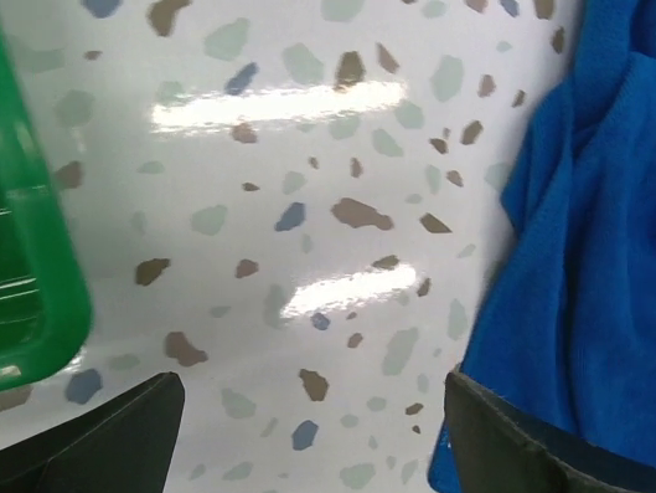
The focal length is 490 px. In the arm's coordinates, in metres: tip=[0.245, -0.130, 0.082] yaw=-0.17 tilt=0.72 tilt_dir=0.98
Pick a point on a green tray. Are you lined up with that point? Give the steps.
Green tray: at (11, 303)
Spot straight below the gripper: (262, 327)
Gap right in the picture ≈ -0.092 m
Gap up in the picture ≈ 0.019 m
Picture right, in the arm's axes = (cos(yaw), sin(yaw)) = (cos(-0.17), sin(-0.17)) = (0.986, -0.169)
Picture up, in the arm's axes = (-sin(yaw), cos(yaw)) = (0.169, 0.986)
Move = gap right * picture right + gap up * picture up = -0.092 * (0.986, -0.169) + 0.019 * (0.169, 0.986) = (-0.088, 0.034) m
New position = tip + move = (0.245, -0.130) + (-0.088, 0.034) = (0.157, -0.096) m
Distance to move = sqrt((-0.088)^2 + 0.034^2) = 0.094 m
Lined up (within 0.02 m)? 0.094 >= 0.02, so no
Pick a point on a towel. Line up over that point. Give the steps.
Towel: at (600, 328)
Spot straight below the gripper: (262, 327)
Gap right in the picture ≈ 0.195 m
Gap up in the picture ≈ -0.015 m
Picture right, in the arm's axes = (cos(yaw), sin(yaw)) = (cos(-0.17), sin(-0.17)) = (0.986, -0.169)
Picture up, in the arm's axes = (-sin(yaw), cos(yaw)) = (0.169, 0.986)
Move = gap right * picture right + gap up * picture up = 0.195 * (0.986, -0.169) + (-0.015) * (0.169, 0.986) = (0.190, -0.048) m
New position = tip + move = (0.245, -0.130) + (0.190, -0.048) = (0.435, -0.178) m
Distance to move = sqrt(0.190^2 + (-0.048)^2) = 0.196 m
Lined up before the move (within 0.02 m)? 0.196 >= 0.02, so no
